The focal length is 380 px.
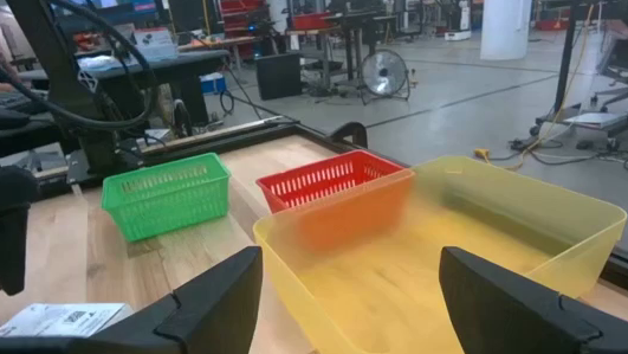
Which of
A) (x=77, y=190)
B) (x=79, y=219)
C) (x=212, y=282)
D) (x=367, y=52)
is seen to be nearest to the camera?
(x=212, y=282)

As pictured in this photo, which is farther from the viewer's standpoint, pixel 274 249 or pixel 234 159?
pixel 234 159

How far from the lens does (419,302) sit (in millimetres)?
319

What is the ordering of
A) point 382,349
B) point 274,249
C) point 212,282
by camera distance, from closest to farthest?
point 212,282, point 382,349, point 274,249

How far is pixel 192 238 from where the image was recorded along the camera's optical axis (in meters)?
0.460

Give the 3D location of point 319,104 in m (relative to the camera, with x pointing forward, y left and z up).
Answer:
(4.680, -0.073, 0.864)

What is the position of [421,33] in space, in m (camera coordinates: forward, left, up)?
(4.980, -1.380, 1.827)

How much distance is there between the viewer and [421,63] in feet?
17.394

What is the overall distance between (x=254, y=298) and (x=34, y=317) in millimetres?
333

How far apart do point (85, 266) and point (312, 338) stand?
295 mm

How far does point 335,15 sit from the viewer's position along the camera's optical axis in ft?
14.946

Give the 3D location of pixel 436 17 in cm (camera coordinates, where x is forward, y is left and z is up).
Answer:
(489.1, -154.8, 200.2)

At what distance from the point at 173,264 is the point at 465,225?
32.2 cm

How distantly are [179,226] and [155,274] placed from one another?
9.4 centimetres

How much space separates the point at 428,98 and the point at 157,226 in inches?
162.51

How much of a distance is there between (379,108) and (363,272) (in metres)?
3.993

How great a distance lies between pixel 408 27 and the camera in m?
4.982

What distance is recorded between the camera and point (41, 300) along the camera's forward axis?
38.1 centimetres

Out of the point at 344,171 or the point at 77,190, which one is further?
the point at 77,190

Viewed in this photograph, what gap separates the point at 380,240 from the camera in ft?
1.348

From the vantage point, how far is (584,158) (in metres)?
2.572

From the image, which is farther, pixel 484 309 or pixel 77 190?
pixel 77 190

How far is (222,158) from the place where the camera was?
722 mm
